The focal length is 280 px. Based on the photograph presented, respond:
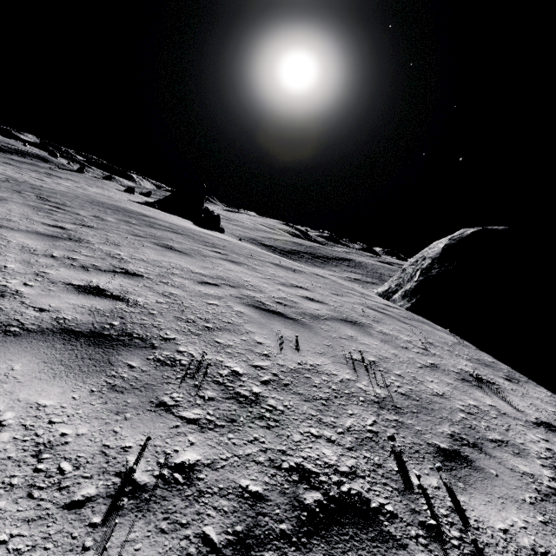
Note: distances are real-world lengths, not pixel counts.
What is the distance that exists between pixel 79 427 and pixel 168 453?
1.71 ft

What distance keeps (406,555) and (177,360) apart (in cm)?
195

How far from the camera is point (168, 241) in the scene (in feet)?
28.1

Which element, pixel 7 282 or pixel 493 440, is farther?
pixel 7 282

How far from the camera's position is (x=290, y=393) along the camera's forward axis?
245 centimetres

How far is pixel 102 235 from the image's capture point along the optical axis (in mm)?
6535

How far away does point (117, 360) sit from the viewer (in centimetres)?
217

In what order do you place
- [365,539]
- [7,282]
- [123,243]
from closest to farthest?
[365,539] → [7,282] → [123,243]

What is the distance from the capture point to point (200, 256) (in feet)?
24.4

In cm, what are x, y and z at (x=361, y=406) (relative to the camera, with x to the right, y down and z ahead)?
(78, 119, 259)

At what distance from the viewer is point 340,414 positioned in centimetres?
237

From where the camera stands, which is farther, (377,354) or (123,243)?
(123,243)

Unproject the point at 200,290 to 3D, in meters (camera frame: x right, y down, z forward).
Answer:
(-1.26, 0.20, 4.52)

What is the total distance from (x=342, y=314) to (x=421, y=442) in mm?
3437

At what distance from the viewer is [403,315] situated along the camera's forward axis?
8.05 metres

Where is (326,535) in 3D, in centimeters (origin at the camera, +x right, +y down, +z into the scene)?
(23, 124, 134)

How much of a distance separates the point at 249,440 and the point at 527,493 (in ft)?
7.14

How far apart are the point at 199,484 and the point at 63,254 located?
14.4 ft

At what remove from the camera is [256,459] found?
65.5 inches

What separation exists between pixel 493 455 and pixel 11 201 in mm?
11499

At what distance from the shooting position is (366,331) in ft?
16.4

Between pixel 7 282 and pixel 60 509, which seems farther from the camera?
pixel 7 282

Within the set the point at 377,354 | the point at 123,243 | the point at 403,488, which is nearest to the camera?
the point at 403,488
